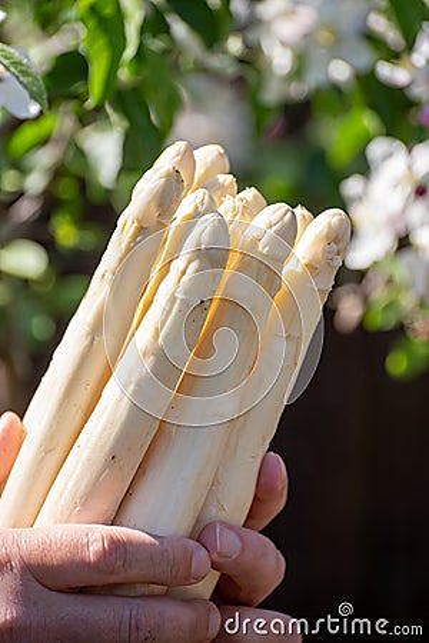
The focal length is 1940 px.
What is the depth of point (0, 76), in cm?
78.5
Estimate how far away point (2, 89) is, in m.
0.784
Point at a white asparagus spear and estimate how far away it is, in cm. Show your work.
Pixel: (278, 387)
Opposite edges: (192, 596), (335, 210)
Size in pixels = sqrt((335 - 192)^2 + (596 - 210)^2) = 412 px
Actual size ≈ 15.0 cm
Depth = focal length * actual size / size in pixels = 1940 * 15.0 / 412 = 70.6 cm
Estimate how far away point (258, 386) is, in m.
0.703
